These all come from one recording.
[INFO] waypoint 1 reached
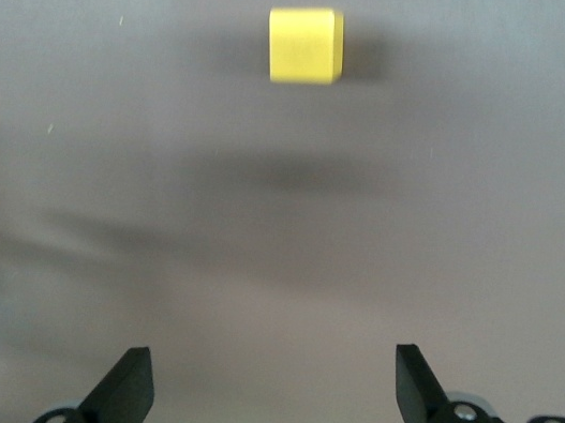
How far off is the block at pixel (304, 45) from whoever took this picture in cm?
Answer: roughly 31.0 cm
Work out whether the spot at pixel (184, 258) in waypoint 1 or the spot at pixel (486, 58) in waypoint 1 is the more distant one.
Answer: the spot at pixel (184, 258) in waypoint 1
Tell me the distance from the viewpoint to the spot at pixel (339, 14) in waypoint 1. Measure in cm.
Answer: roughly 32.8 cm
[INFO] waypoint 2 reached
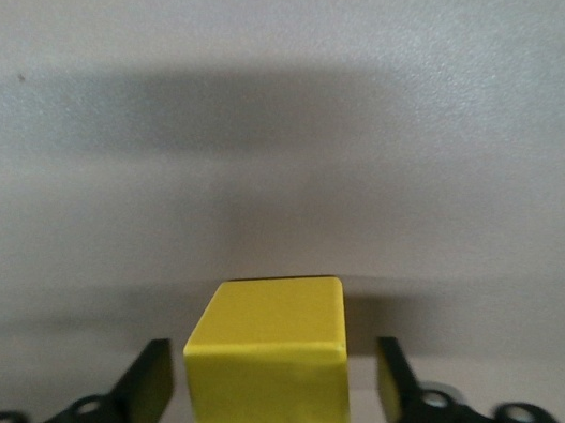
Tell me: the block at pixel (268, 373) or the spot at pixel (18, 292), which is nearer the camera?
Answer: the block at pixel (268, 373)
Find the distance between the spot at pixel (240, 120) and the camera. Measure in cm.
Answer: roughly 15.6 cm
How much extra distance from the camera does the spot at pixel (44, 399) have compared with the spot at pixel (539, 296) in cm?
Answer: roughly 4.1 cm
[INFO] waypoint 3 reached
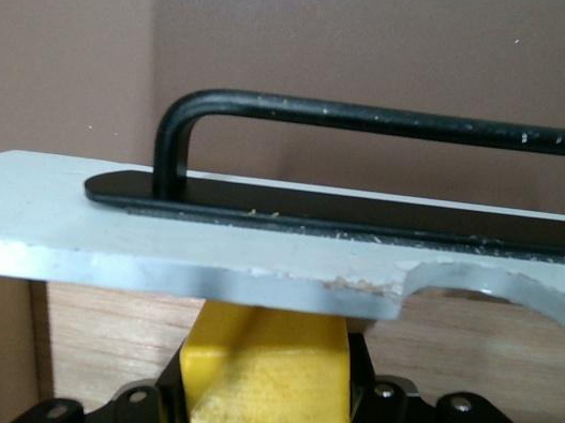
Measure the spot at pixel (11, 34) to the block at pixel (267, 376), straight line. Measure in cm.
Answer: roughly 26.2 cm
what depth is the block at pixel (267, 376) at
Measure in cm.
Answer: roughly 12.1 cm
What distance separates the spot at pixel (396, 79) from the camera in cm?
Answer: roughly 24.5 cm
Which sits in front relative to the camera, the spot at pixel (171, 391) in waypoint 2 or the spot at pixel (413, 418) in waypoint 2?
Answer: the spot at pixel (413, 418) in waypoint 2
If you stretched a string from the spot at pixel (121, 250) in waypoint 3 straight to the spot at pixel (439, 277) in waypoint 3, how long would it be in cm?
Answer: roughly 7.2 cm
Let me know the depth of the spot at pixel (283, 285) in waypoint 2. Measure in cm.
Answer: roughly 16.3 cm
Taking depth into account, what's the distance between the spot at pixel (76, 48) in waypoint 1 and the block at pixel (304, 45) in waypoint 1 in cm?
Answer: roughly 24.9 cm
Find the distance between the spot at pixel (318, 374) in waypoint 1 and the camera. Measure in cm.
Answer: roughly 49.7 cm
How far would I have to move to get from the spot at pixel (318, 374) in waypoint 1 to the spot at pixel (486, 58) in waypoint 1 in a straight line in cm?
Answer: roughly 38.2 cm
